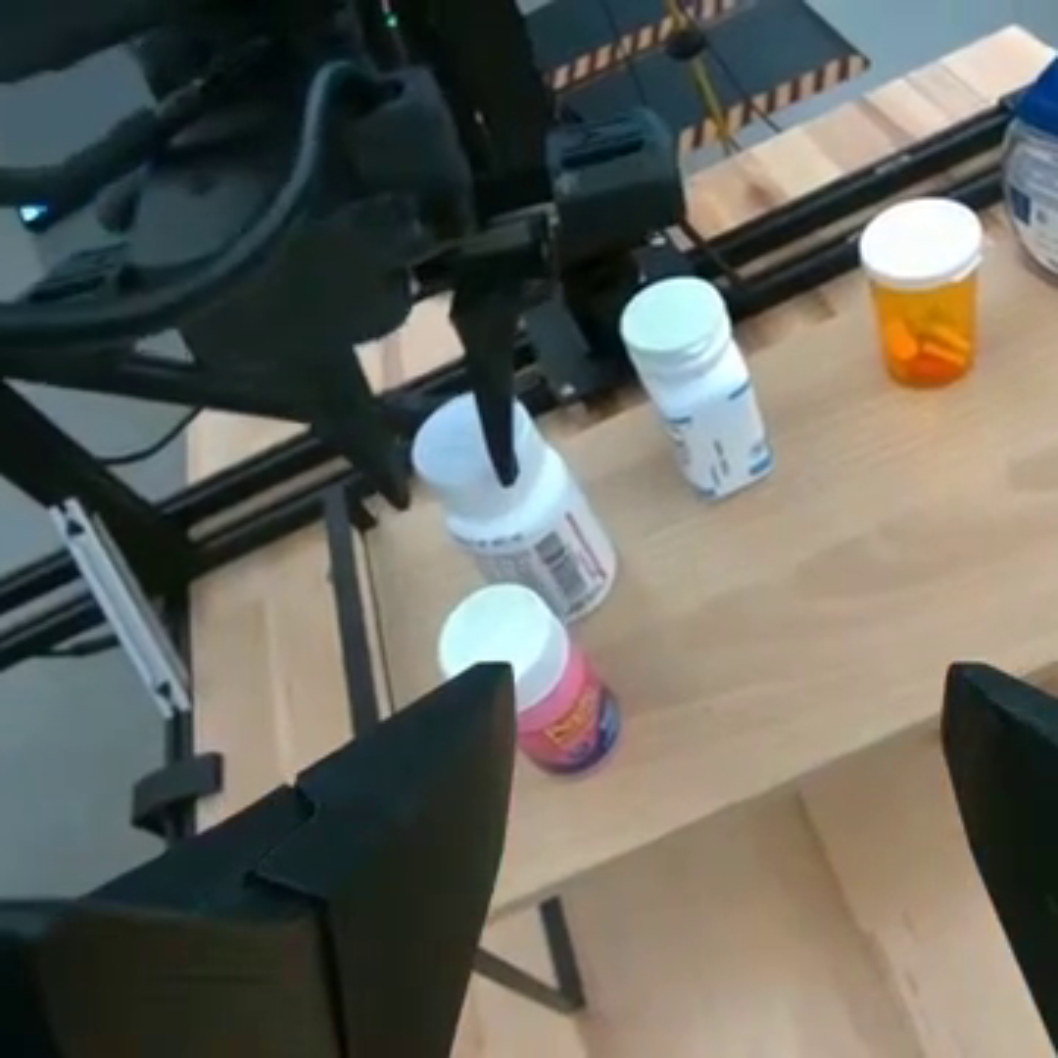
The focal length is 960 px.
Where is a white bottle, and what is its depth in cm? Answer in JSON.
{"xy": [674, 321], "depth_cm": 35.1}
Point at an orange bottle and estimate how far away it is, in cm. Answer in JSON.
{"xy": [924, 239], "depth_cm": 36.5}
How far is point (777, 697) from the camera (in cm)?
34.8
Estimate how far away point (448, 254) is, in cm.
27.2
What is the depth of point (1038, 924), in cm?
8.6
